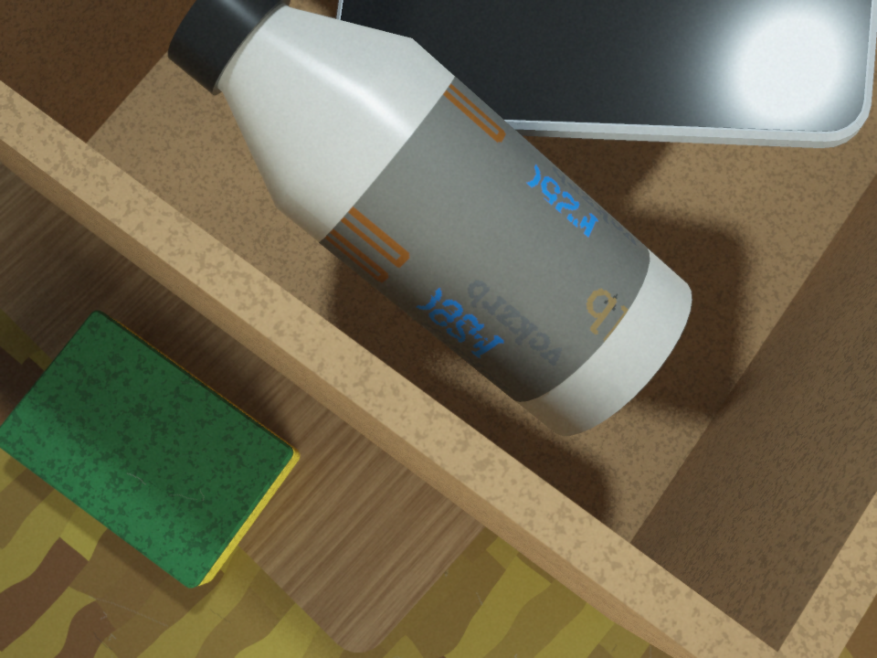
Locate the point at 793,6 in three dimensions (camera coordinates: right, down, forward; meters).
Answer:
(0.089, -0.081, 0.219)

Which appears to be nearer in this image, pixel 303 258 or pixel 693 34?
pixel 693 34

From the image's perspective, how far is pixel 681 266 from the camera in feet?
1.199

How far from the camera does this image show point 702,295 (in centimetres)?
36.3

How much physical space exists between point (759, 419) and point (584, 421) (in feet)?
0.345

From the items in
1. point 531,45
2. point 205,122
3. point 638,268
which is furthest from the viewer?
point 205,122

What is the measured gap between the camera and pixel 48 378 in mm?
327

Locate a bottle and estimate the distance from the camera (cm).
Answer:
(440,206), 19.6 cm

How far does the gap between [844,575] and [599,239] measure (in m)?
0.090

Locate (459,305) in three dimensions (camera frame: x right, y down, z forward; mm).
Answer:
(5, -6, 206)

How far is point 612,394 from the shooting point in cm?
21.1

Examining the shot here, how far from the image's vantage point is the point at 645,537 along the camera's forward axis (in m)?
0.327

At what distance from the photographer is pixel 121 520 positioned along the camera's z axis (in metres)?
0.318

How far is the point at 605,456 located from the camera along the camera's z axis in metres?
0.349

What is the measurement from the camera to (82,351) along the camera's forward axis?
33.0cm

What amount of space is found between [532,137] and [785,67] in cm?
16.5

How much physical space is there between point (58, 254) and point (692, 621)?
11.61 inches

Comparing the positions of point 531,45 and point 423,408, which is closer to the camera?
point 423,408
